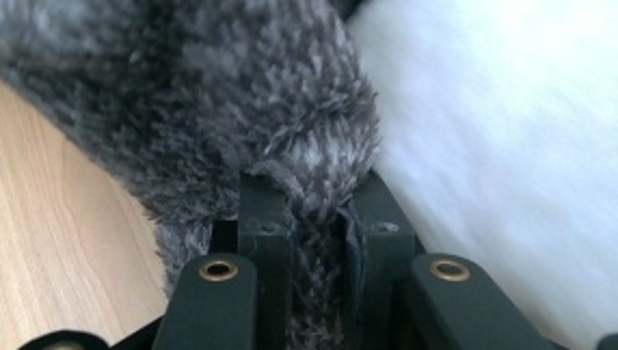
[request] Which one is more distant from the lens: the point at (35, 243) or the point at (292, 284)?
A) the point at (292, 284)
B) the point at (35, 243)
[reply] B
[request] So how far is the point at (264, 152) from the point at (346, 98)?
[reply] 1.8 cm
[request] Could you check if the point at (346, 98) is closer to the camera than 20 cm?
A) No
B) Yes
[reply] B
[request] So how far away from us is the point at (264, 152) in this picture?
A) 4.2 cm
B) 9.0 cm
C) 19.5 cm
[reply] B
